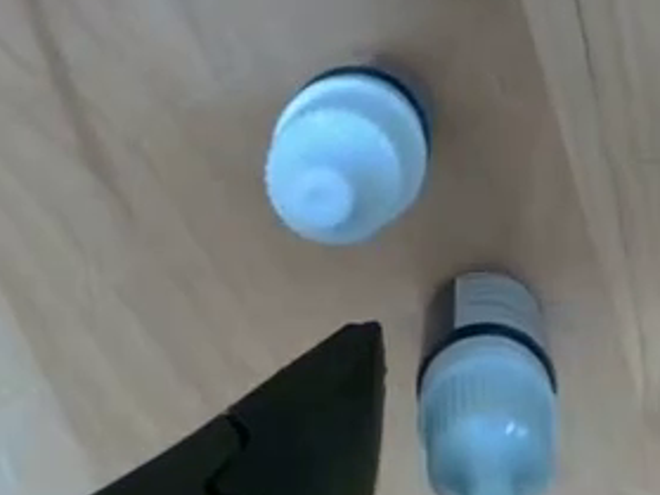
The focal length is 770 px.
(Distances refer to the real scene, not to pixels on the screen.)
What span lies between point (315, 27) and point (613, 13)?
0.143 ft

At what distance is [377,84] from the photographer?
85 mm

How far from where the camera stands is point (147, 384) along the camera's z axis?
0.447ft

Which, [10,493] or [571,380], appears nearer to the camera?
[571,380]

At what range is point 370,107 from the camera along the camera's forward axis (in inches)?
3.11

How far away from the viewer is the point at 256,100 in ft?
0.39

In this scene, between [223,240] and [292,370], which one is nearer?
[292,370]

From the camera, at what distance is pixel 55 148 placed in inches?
4.93

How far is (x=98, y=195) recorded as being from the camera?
0.13m

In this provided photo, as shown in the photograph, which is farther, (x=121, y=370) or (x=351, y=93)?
(x=121, y=370)

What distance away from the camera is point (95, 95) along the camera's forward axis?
0.12m

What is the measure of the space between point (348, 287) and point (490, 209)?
2.6cm

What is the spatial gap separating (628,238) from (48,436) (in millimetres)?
104

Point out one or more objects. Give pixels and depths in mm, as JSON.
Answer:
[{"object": "small food coloring bottles", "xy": [348, 157], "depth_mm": 75}]

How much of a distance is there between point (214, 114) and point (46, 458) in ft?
0.23

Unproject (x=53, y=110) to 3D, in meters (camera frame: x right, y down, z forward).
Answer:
(-0.041, -0.021, 0.123)

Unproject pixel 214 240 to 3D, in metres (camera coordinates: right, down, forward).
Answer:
(-0.018, -0.001, 0.126)

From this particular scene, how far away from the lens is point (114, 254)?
12.9 centimetres
